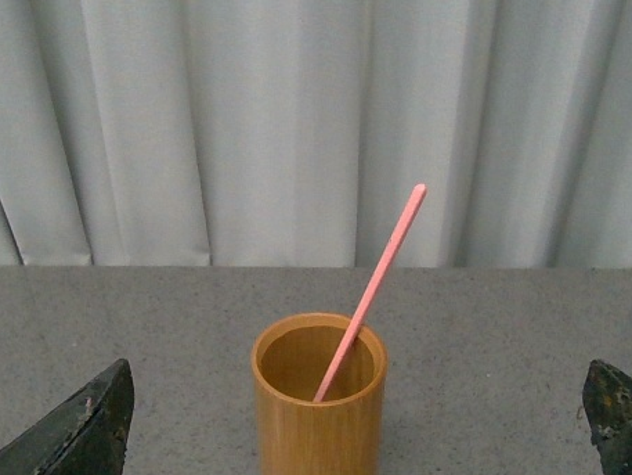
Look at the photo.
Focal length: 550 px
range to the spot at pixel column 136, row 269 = 631 mm.
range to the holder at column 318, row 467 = 315 mm.
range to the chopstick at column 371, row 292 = 338 mm.
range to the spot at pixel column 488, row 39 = 568 mm.
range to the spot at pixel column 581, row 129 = 602 mm.
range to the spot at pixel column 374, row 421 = 321 mm.
